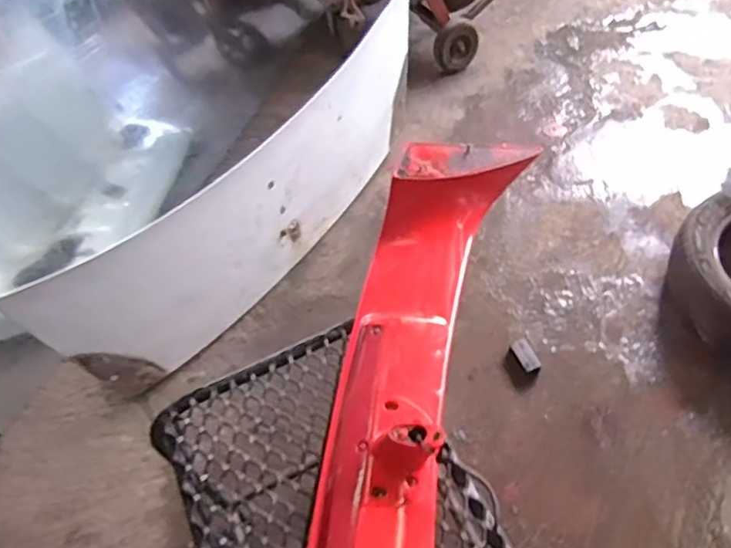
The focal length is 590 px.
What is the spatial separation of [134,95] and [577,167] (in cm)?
187.0

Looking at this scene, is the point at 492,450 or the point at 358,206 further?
the point at 358,206

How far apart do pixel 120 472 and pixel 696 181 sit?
2021 mm

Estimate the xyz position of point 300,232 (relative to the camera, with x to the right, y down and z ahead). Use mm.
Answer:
(-184, -120, 1878)

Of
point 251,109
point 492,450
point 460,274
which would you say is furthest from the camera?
point 251,109

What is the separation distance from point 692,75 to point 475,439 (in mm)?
1881

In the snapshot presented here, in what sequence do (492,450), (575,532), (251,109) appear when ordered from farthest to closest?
(251,109) > (492,450) > (575,532)

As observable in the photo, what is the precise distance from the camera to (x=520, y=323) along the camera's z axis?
1.658 meters

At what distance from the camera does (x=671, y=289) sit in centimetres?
158.5

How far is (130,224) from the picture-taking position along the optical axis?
7.425 ft

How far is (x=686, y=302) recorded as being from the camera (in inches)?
60.66

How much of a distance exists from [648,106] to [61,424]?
227.5 centimetres

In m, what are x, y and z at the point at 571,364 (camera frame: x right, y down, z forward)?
(0.565, 0.247, 1.532)

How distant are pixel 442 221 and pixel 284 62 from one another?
1847 mm

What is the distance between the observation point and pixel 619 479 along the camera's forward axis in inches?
52.07

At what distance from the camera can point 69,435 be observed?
1.691 meters

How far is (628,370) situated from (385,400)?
919 millimetres

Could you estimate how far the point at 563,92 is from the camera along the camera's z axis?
2344 mm

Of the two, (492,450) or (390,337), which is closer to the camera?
(390,337)

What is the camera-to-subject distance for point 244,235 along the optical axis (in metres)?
1.644

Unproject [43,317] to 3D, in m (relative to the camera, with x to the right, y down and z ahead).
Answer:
(-0.628, 0.093, 1.282)

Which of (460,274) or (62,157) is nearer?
(460,274)

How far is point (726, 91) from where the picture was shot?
2.268 metres
